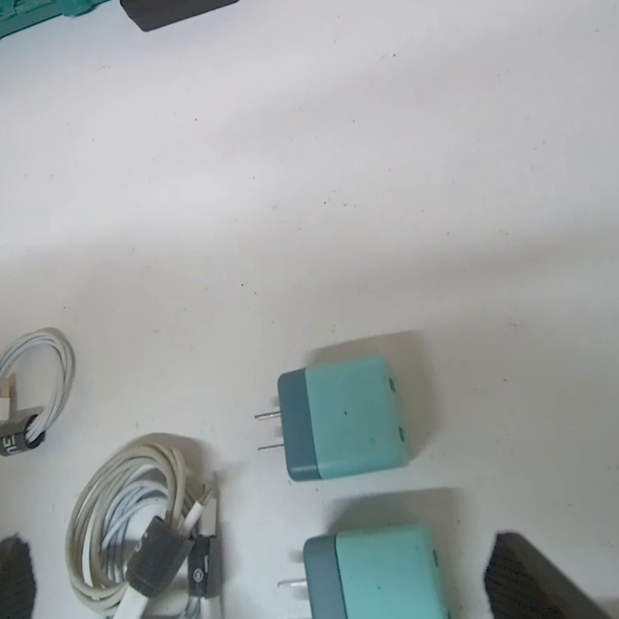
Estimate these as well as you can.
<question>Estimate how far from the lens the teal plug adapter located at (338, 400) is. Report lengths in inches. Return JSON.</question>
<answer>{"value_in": 7.7}</answer>
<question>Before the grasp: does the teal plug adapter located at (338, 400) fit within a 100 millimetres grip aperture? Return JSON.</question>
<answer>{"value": true}</answer>
